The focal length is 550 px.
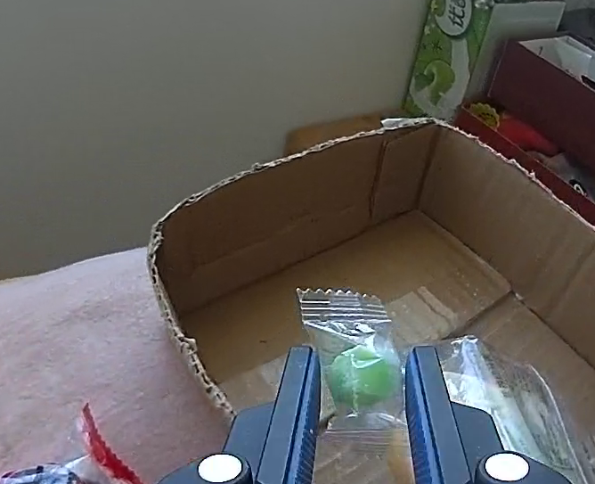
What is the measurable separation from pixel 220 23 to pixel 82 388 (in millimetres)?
521

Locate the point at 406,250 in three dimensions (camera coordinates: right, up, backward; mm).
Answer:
(58, -4, -288)

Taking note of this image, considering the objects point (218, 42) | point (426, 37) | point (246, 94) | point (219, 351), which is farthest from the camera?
point (426, 37)

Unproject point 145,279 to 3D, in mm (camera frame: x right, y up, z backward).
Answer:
(-75, -19, -263)

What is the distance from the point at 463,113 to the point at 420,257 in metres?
0.54

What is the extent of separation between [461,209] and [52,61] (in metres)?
0.48

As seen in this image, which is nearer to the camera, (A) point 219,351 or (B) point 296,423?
(B) point 296,423

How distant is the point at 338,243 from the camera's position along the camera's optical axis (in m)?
0.29

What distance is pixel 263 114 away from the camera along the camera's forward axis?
0.76m

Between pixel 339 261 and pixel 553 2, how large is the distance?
2.273 ft

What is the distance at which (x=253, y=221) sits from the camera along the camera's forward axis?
24.5cm

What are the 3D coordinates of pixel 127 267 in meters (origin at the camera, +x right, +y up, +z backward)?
(-0.086, -0.013, -0.268)

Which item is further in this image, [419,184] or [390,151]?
[419,184]

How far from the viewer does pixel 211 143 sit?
0.74 metres

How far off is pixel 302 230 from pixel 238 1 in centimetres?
45.7

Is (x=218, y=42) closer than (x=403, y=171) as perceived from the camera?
No

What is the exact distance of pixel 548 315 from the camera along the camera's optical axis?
25.5cm

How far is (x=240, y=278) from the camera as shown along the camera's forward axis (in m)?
0.26

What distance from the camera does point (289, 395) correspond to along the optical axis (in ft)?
0.34

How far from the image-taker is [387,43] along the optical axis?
777 mm

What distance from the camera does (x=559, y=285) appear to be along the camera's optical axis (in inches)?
9.64

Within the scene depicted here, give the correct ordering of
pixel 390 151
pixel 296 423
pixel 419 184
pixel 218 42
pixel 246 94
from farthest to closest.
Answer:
pixel 246 94
pixel 218 42
pixel 419 184
pixel 390 151
pixel 296 423

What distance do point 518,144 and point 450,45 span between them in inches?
7.12
